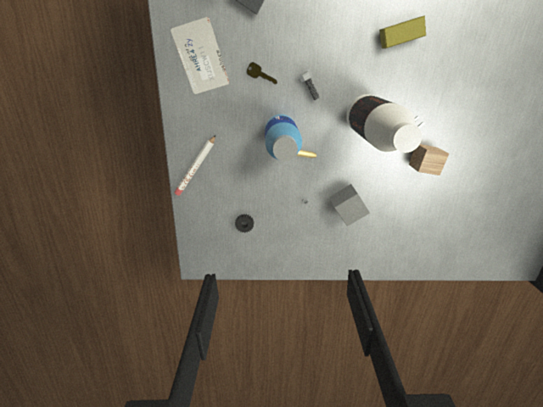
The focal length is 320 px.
Query: Find the distance between the bottle at (x=282, y=137) and the camera.
[1] 37.7 cm
[2] 82.3 cm
Result: 1
Query: Tell me: the surface at (x=474, y=251) or the key at (x=258, y=73), which is nearer the camera?
[1] the surface at (x=474, y=251)
[2] the key at (x=258, y=73)
Result: 2
Query: what is distance of the surface at (x=191, y=250) to the camera
[1] 8.2 cm
[2] 56.8 cm
[3] 15.7 cm
[4] 29.8 cm
Result: 2
Query: Hey, which is nearer the camera, the surface at (x=265, y=390) or the block at (x=349, y=205)?
[1] the surface at (x=265, y=390)
[2] the block at (x=349, y=205)
Result: 2
Query: Let me know whether the bolt at (x=310, y=83) is farther from the camera than 70 cm.
[1] Yes
[2] No
Result: 2
Query: i need the depth for the plug at (x=306, y=153)
[1] 48.7 cm
[2] 26.6 cm
[3] 89.3 cm
[4] 14.5 cm
Result: 1
Query: I'd like the distance from the camera to the pencil at (x=194, y=166).
[1] 24.9 cm
[2] 49.1 cm
[3] 35.0 cm
[4] 68.9 cm
Result: 2
